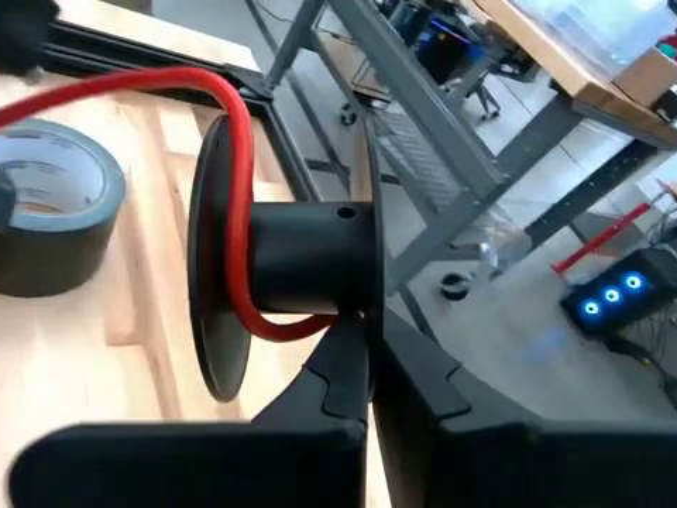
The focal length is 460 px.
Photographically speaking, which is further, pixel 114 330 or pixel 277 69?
pixel 277 69

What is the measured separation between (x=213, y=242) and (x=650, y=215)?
10.964ft

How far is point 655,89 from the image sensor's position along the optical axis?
116.4 cm

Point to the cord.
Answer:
(237, 185)

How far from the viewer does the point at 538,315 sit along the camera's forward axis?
2.29 meters

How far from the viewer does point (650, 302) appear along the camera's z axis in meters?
2.24

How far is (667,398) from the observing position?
96.28 inches

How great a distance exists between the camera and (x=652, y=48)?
106.5 cm

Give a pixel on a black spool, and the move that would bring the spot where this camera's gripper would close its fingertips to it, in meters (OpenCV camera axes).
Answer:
(292,261), offset (-0.017, -0.016, 0.006)

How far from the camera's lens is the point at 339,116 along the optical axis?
99.81 inches

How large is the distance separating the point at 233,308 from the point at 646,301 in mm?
2602

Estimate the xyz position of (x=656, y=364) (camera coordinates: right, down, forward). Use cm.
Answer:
(172.4, 60.1, 253.9)

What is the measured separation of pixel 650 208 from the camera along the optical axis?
279.9cm

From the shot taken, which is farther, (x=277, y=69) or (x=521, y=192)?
(x=521, y=192)

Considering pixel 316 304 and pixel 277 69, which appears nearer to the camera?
pixel 316 304

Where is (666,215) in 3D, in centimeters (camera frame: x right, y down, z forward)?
(187.0, -22.2, 266.5)

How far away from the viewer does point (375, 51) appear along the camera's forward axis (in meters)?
1.52

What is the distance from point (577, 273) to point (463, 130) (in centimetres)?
194.1

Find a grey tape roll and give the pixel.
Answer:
(30, 205)

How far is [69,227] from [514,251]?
1568mm
